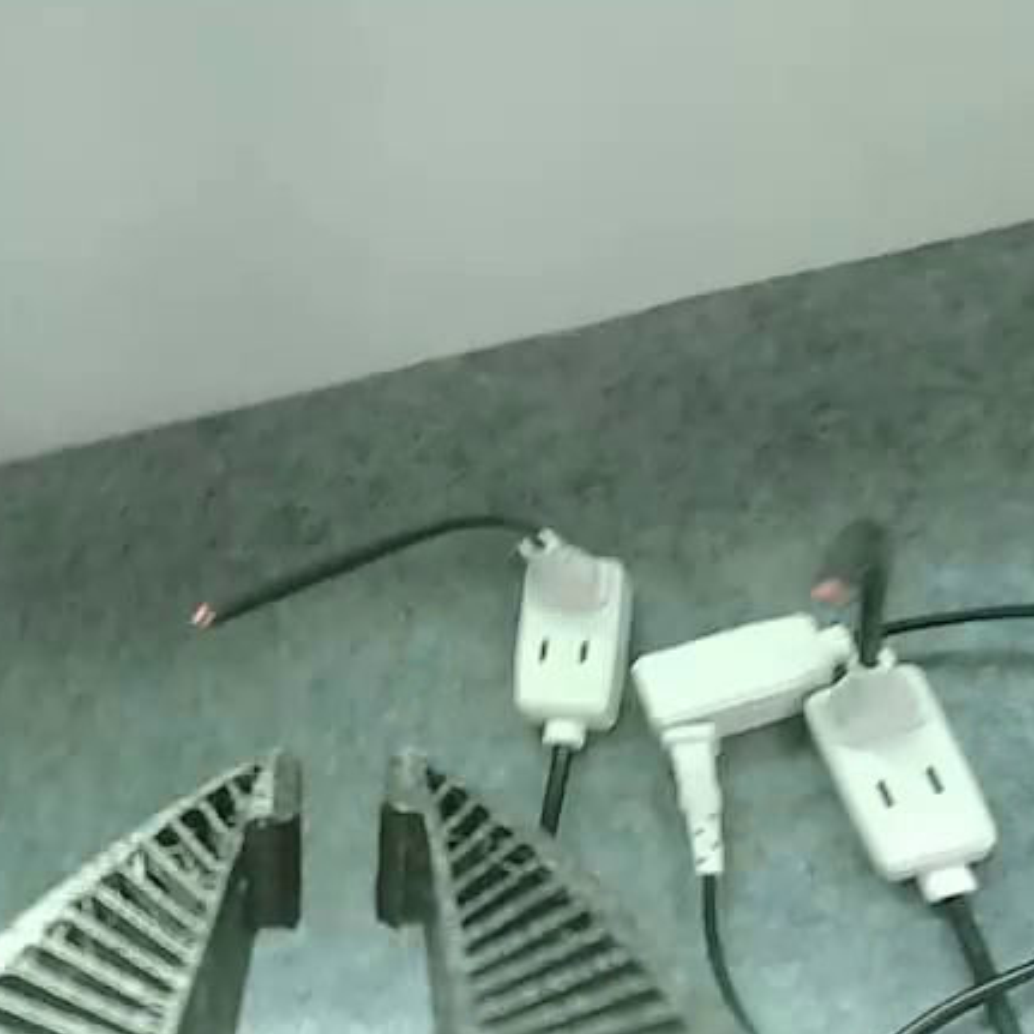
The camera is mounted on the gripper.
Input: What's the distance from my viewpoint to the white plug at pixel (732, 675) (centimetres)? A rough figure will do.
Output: ~28cm
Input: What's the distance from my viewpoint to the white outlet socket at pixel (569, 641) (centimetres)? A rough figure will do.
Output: ~31cm
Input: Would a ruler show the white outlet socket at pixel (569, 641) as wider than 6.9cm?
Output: no
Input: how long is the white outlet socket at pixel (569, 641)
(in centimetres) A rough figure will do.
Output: ~6cm
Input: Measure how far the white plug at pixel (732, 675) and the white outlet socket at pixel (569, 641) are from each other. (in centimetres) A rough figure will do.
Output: ~5cm
